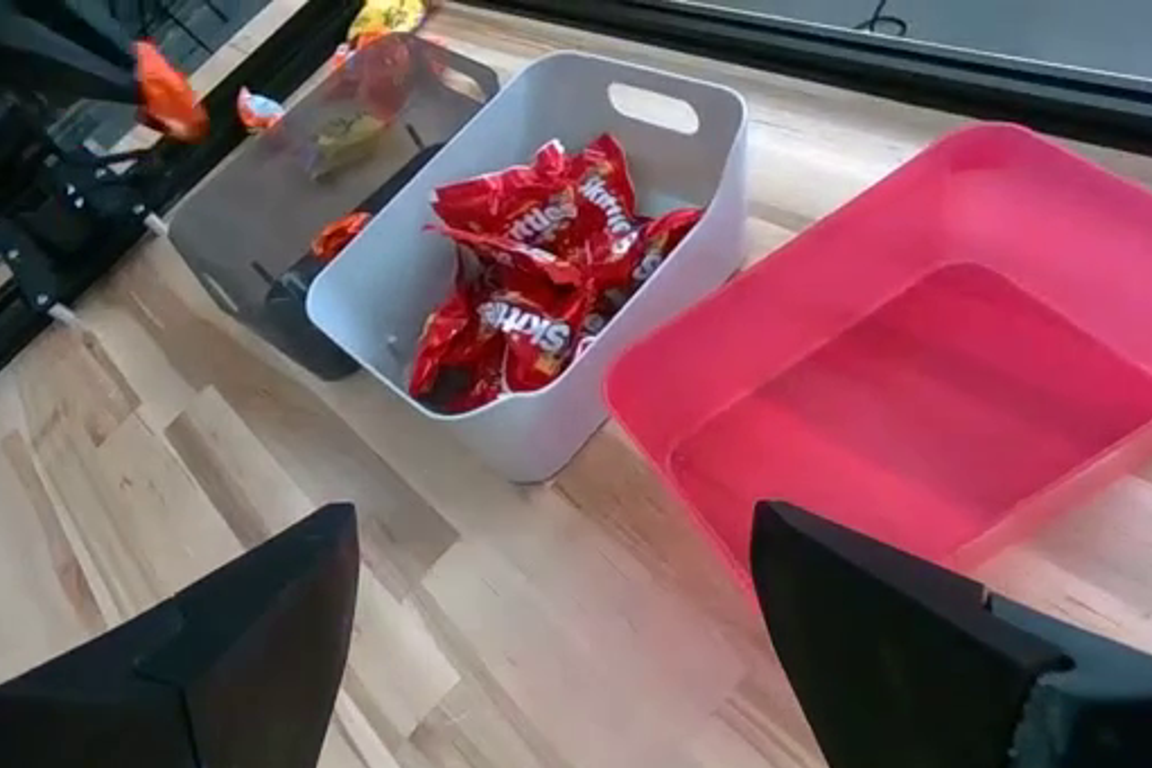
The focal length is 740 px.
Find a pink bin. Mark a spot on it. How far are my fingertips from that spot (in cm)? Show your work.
Where the fingertips would meet: pixel (566, 533), depth ≈ 10.9 cm
Pink bin: pixel (940, 369), depth ≈ 30.3 cm
Forward = object depth − fingertip depth = 30.3 − 10.9 = 19.4 cm
Right of the fingertips ≈ 17.4 cm
Down from the fingertips ≈ -3.5 cm
Distance = √(forward² + right² + down²) = √(19.4² + 17.4² + (-3.5)²) = 26.3 cm
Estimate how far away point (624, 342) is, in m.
0.322
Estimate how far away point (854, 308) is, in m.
0.323
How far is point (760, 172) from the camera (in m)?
0.397
